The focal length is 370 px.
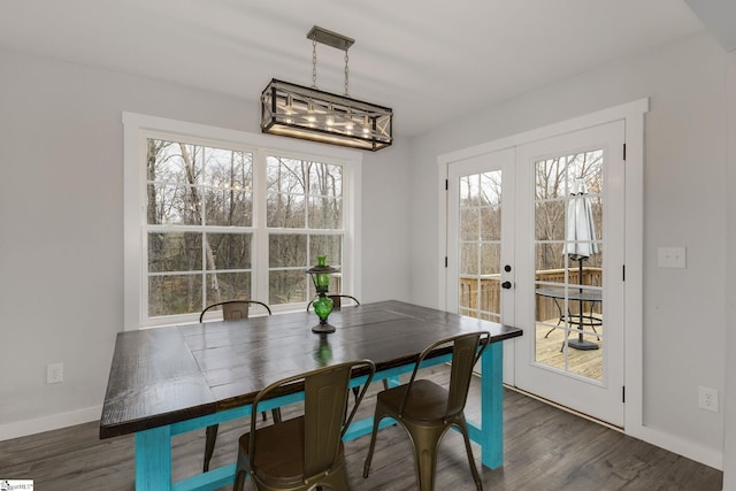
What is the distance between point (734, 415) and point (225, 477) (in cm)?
234

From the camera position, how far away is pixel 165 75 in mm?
2787

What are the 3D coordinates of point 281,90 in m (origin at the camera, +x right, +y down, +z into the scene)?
(-0.41, -0.74, 1.75)

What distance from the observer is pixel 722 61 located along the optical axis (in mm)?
2102

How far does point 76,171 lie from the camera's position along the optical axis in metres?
2.62

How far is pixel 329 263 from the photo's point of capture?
3.88m

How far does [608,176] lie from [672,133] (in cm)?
42

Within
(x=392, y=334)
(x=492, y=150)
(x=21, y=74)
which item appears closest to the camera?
(x=392, y=334)

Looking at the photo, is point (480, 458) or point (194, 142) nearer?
point (480, 458)

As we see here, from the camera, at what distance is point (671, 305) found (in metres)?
2.31

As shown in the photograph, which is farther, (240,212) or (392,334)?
(240,212)

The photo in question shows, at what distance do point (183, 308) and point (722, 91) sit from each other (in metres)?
3.97

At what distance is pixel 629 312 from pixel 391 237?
2328 mm

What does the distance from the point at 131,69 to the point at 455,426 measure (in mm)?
3201

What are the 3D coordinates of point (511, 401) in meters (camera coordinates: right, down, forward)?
(1.16, 1.27, 2.99)

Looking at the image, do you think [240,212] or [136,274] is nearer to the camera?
[136,274]

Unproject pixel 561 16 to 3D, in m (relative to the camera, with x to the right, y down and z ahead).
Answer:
(1.10, -1.29, 2.08)

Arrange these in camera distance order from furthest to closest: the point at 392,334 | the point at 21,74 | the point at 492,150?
the point at 492,150
the point at 21,74
the point at 392,334

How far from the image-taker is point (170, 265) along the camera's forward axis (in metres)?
3.03

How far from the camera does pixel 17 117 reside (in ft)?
8.05

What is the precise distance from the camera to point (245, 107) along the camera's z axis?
3.24 meters

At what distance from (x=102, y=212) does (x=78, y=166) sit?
350mm

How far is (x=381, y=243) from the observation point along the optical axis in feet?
13.5
